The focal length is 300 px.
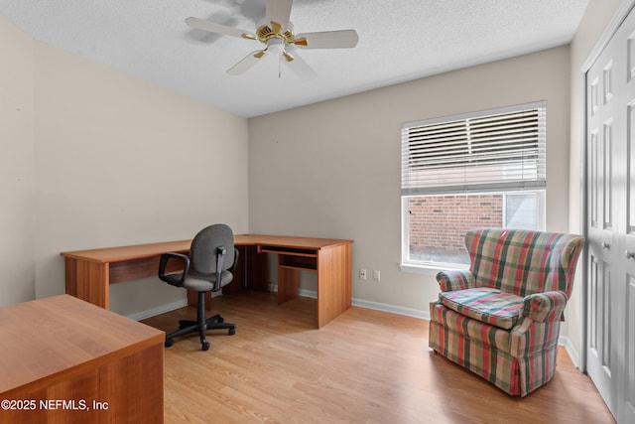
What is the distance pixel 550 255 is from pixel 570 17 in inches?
65.5

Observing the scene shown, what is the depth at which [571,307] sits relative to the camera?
2404 mm

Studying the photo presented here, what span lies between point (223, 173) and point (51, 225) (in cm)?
189

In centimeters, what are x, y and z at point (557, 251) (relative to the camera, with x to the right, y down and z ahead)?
(168, 28, 210)

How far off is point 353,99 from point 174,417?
3263 mm

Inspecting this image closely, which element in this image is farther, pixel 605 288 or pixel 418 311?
pixel 418 311

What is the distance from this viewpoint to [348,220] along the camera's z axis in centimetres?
351

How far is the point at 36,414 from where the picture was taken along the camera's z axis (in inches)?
26.5

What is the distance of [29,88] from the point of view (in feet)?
7.56

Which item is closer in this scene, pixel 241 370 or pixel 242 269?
pixel 241 370

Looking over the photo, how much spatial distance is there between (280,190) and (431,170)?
1.94m

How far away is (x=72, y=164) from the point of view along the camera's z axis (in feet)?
8.50

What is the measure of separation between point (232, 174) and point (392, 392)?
3.22m

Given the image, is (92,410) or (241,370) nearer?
(92,410)

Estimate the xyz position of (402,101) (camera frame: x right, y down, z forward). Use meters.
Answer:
(0.90, -1.17, 3.16)

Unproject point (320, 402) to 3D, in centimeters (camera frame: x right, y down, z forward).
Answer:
(2, 113, 177)

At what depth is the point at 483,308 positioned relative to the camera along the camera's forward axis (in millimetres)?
1996

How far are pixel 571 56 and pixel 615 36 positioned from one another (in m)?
0.95

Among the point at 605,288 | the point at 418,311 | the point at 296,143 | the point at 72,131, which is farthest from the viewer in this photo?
the point at 296,143

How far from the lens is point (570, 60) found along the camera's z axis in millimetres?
2414

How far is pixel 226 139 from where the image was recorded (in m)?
4.02

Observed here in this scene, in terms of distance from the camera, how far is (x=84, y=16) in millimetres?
2041

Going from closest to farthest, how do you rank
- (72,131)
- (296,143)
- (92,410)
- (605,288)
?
1. (92,410)
2. (605,288)
3. (72,131)
4. (296,143)
